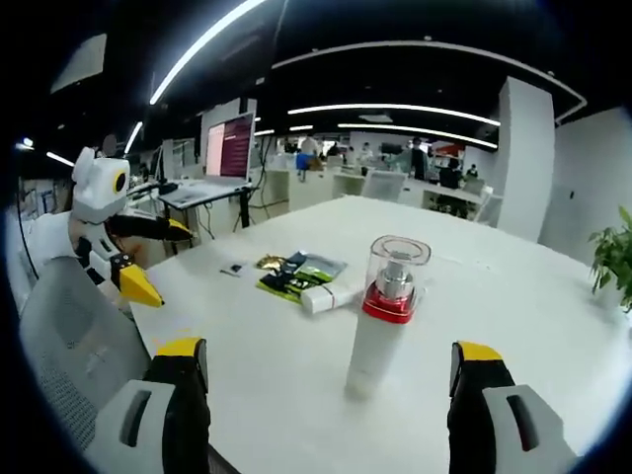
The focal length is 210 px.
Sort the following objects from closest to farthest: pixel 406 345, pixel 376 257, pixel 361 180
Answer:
pixel 376 257
pixel 406 345
pixel 361 180

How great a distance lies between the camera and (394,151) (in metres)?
4.911

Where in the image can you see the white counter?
(513, 296)

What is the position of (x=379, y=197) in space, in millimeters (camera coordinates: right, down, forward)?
(493, -480, 1922)

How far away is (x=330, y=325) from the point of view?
0.286 m

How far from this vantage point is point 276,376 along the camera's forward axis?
201 mm

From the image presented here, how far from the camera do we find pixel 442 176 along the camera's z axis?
273.1 cm

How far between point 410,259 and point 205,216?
216.1cm

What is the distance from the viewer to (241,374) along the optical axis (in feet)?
0.640

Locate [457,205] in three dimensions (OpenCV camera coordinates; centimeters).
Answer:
(197.8, -63.0, 271.2)

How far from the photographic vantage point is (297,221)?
0.711 m

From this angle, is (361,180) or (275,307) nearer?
(275,307)

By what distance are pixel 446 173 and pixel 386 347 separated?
338.0cm

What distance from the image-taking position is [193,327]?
0.815 ft

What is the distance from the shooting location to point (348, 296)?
31.4 cm

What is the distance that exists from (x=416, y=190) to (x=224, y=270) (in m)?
2.339

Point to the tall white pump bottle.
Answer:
[383,321]

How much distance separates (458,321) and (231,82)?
0.808 m

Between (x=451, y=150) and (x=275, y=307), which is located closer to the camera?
(x=275, y=307)
